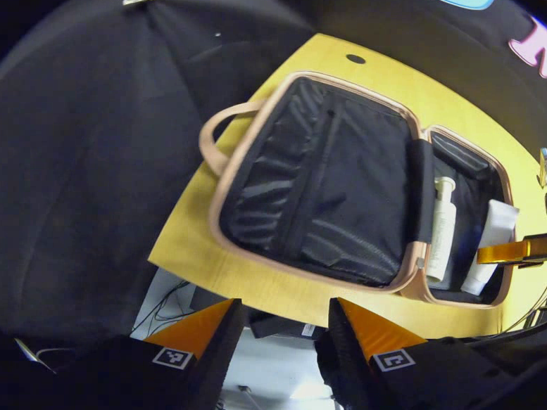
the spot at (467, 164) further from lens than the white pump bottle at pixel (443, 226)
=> yes
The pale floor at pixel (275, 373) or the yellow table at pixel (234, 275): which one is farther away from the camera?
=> pale floor
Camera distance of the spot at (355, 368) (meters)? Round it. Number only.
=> 0.06
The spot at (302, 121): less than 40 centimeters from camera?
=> yes
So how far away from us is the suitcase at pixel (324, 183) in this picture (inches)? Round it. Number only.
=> 10
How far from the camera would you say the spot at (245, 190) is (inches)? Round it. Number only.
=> 10
